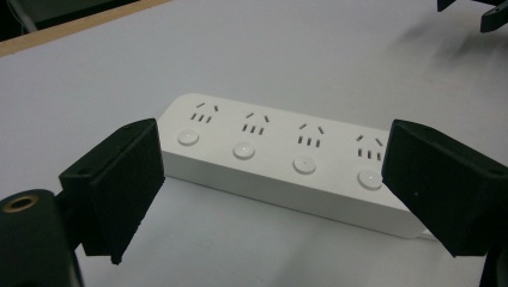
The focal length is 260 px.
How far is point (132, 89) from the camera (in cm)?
28.4
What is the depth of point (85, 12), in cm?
163.0
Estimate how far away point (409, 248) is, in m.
0.17
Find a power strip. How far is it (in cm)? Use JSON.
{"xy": [298, 162], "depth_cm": 17.3}
